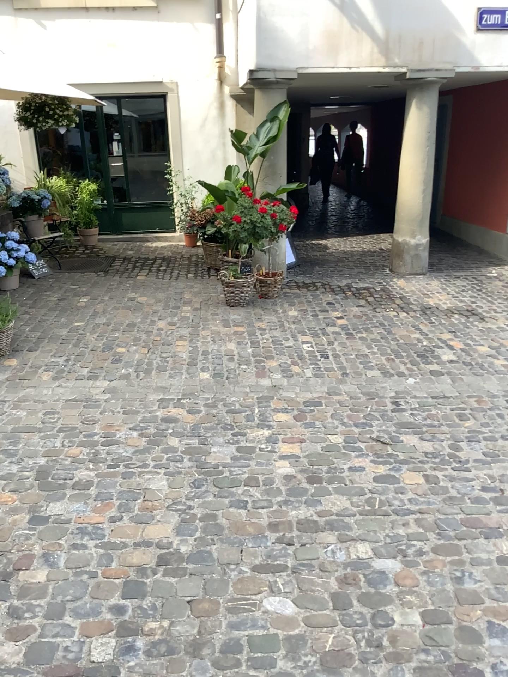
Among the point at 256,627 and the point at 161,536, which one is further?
the point at 161,536

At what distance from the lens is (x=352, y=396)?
365cm

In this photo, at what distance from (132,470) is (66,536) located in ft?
1.73

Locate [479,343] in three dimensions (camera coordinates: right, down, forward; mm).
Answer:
(1836, 104, 4570)

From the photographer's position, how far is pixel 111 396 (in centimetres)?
358

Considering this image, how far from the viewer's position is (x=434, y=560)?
2195mm

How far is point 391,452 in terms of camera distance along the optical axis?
9.79 feet

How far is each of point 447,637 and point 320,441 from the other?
1326 mm

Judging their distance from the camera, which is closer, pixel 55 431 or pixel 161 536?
pixel 161 536

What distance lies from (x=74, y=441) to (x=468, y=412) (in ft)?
7.60

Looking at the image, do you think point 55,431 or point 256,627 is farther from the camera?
point 55,431

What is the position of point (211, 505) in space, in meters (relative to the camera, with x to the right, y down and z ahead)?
(-0.18, 0.78, 2.52)

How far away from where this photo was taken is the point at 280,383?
384 centimetres

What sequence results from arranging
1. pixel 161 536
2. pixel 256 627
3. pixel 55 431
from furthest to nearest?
pixel 55 431, pixel 161 536, pixel 256 627

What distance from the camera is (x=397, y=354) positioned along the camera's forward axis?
4375mm

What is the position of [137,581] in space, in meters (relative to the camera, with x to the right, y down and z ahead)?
(-0.42, 0.92, 2.07)

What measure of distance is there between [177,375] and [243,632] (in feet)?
7.34

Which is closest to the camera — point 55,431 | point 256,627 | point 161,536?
point 256,627

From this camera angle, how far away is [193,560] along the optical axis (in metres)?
2.18

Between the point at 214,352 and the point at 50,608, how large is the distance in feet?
8.59

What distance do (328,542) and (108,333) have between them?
304cm

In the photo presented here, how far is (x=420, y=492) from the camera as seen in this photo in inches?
104

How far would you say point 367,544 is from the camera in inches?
89.7
